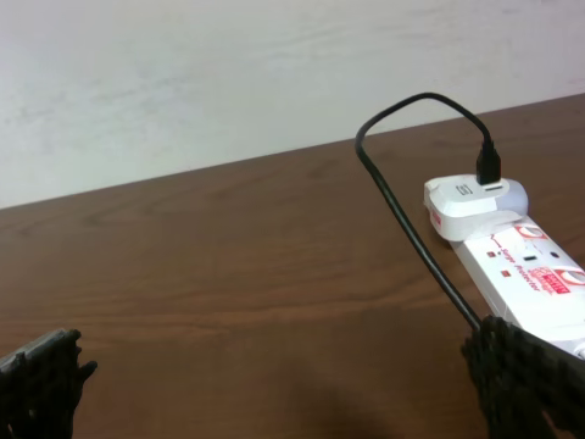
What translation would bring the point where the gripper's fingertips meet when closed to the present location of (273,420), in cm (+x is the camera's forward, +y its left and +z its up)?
(16.2, 0.5, -9.6)

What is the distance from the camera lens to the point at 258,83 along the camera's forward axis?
22.16 inches

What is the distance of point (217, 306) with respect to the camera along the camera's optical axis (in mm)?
357

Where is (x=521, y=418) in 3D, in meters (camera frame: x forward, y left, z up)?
(0.083, -0.046, -0.040)

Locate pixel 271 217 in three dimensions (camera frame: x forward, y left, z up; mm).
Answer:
(464, 26, 2)

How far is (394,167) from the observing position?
1.664ft

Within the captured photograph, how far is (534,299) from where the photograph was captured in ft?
0.883

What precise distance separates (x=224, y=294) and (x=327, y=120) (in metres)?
0.339

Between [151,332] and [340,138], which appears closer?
[151,332]

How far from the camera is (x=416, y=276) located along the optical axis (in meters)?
0.342

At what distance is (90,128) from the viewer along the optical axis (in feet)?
1.903

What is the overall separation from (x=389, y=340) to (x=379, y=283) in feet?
0.199

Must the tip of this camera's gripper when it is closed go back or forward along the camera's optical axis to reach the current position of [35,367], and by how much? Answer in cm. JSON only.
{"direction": "back", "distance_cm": 2.0}

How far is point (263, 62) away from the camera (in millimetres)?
548

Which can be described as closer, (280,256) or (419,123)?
(280,256)

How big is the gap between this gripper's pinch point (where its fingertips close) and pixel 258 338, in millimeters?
230

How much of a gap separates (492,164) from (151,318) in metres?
0.322

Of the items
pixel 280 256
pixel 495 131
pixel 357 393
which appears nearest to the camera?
pixel 357 393

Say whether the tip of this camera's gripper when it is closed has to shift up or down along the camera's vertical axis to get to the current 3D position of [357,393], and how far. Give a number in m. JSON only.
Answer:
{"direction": "down", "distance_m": 0.080}

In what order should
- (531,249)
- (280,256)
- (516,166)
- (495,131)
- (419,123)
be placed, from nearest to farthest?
1. (531,249)
2. (280,256)
3. (516,166)
4. (495,131)
5. (419,123)

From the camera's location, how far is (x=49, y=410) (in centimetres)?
7.6

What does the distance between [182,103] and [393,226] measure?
0.355 meters

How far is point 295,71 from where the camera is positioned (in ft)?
1.832

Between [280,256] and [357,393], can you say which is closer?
[357,393]

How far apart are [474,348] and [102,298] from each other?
38.8cm

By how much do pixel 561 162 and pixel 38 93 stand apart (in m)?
0.681

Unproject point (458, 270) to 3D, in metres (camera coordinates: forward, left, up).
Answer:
(0.336, -0.137, -0.042)
